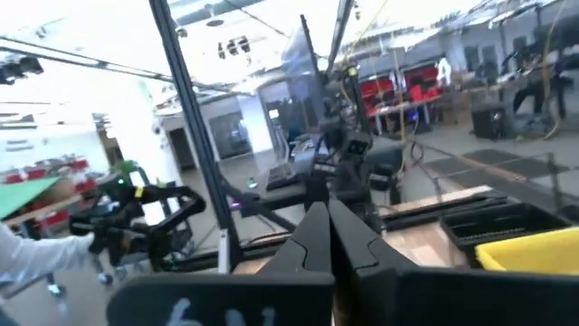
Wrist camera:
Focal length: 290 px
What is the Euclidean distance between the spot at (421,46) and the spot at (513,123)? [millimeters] 1764 millimeters.
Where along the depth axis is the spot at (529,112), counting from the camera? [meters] 4.132 meters.
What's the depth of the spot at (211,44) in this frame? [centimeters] 434.8 centimeters.
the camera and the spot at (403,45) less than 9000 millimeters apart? Yes.
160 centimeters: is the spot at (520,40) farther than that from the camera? Yes.
